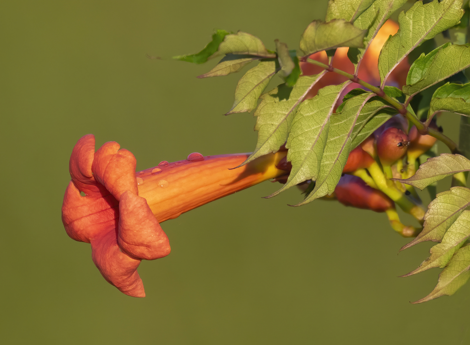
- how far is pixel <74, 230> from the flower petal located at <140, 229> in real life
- ~4.0 centimeters
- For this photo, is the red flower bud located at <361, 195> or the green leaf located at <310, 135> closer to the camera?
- The green leaf
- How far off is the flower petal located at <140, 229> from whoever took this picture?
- ~14.6 centimeters
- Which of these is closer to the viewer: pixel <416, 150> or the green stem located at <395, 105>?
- The green stem located at <395, 105>
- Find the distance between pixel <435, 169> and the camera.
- ~15.9 centimeters
